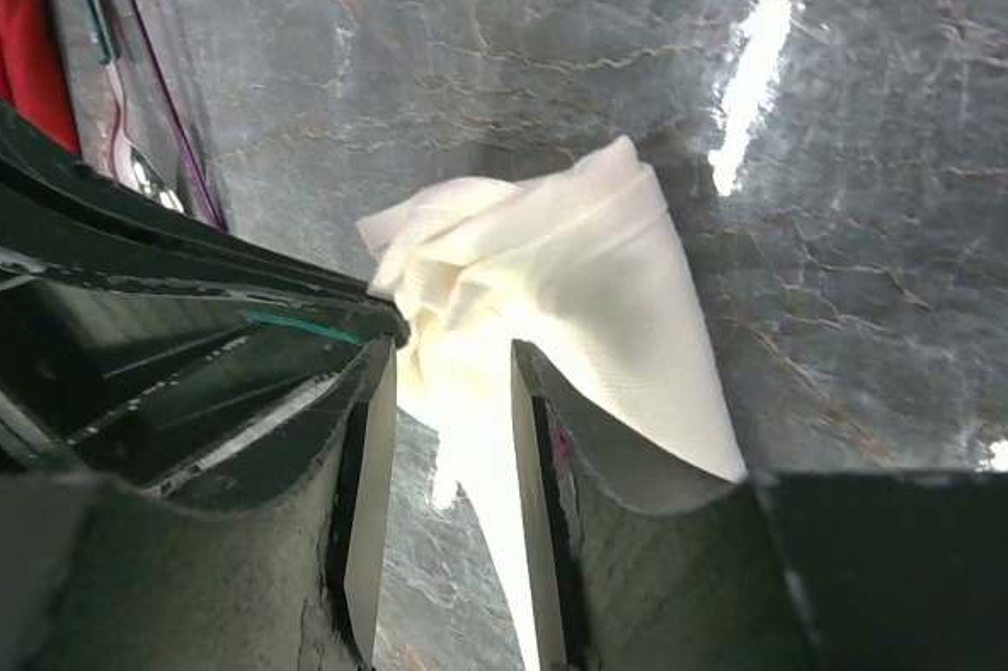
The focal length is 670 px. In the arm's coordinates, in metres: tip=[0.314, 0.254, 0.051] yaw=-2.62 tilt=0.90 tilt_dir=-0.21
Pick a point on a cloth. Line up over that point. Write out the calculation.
Cloth: at (31, 58)
Where the gripper would land: (506, 331)
Offset right in the picture ≈ -0.346 m
Offset up in the picture ≈ 0.062 m
Picture right, in the arm's axes = (cos(yaw), sin(yaw)) = (cos(-2.62), sin(-2.62)) = (-0.867, -0.498)
Picture up, in the arm's axes = (-sin(yaw), cos(yaw)) = (0.498, -0.867)
Move = offset right * picture right + offset up * picture up = -0.346 * (-0.867, -0.498) + 0.062 * (0.498, -0.867) = (0.331, 0.119) m
New position = tip + move = (0.314, 0.254) + (0.331, 0.119) = (0.645, 0.373) m
Distance to move = sqrt(0.331^2 + 0.119^2) = 0.352 m
Lined up before moving (within 0.02 m)? 0.352 >= 0.02, so no
